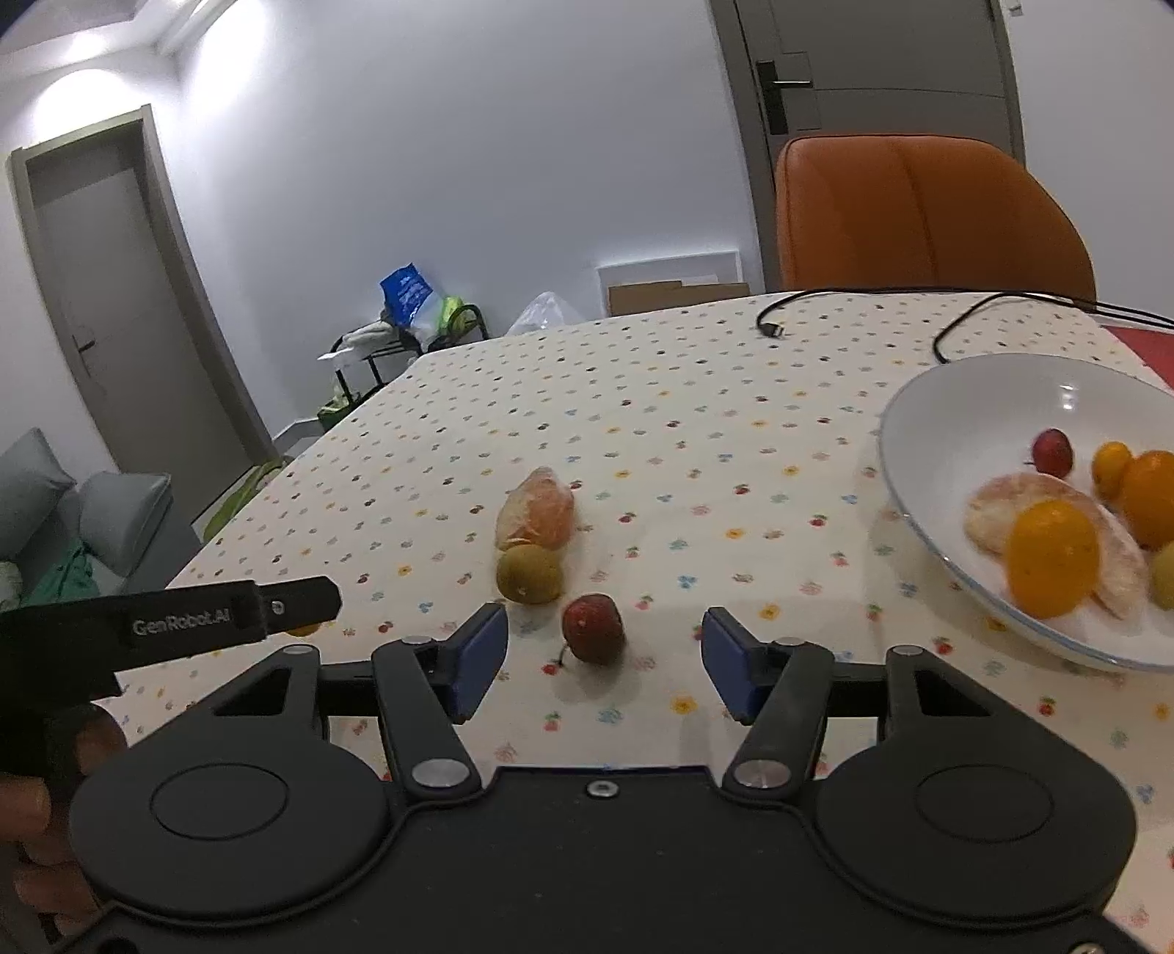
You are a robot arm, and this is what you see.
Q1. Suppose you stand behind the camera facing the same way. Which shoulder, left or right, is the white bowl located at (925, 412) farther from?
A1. left

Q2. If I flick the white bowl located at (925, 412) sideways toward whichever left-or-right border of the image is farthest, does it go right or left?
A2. left

